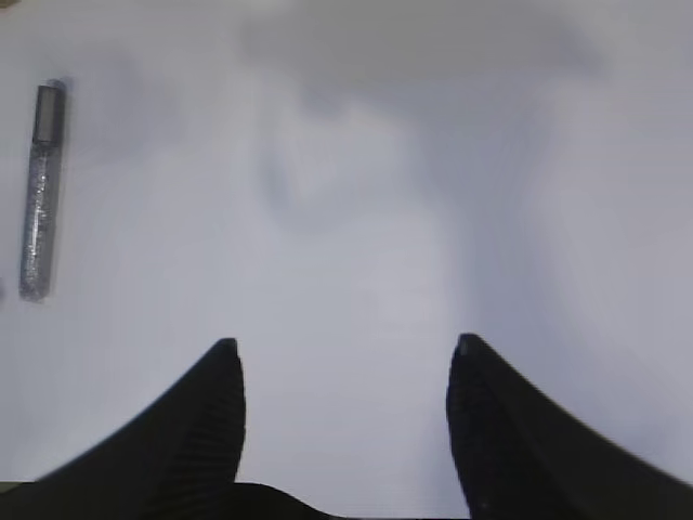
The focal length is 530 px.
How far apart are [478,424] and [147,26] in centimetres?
28.2

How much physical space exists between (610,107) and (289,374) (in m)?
0.23

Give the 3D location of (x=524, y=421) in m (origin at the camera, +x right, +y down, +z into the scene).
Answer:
(0.027, 0.028, 0.083)

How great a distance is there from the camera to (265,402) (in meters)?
0.33

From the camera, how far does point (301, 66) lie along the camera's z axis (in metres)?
0.29

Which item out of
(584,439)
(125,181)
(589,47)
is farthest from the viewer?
(125,181)

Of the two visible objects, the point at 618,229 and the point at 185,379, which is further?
the point at 618,229

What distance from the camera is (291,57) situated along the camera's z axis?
0.948 feet

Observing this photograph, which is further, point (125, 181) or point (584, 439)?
point (125, 181)

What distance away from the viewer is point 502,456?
0.284ft

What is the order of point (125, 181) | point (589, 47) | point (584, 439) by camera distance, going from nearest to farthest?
point (584, 439)
point (589, 47)
point (125, 181)

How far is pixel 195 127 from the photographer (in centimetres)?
30.3

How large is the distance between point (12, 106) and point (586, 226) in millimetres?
333

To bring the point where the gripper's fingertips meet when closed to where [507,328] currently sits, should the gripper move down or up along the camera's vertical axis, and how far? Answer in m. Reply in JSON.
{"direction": "down", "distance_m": 0.025}

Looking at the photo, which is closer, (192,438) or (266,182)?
(192,438)

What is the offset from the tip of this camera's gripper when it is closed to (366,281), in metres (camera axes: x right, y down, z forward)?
(0.011, -0.001, 0.188)

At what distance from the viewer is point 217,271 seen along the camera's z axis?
0.32 metres

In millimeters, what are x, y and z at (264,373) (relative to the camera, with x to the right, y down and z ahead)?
(-52, 82, 328)

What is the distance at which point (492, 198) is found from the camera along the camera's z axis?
11.46 inches

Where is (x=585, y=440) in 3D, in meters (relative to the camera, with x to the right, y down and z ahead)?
(0.034, 0.029, 0.078)

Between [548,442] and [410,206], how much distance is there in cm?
22.6

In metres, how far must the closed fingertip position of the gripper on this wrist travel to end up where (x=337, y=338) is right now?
0.20

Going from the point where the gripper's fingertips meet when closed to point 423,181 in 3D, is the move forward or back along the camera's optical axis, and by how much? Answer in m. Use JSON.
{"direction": "forward", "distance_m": 0.173}

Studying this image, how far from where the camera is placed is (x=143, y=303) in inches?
12.91

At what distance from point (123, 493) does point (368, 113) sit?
24.9 cm

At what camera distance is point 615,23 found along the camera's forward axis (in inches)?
10.54

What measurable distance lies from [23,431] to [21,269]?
0.383 ft
